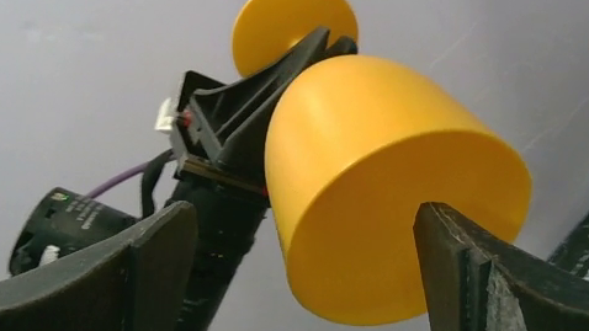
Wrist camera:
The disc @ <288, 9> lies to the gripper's left.
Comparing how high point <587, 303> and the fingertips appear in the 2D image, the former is lower.
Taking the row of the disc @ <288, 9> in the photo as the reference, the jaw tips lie below it.
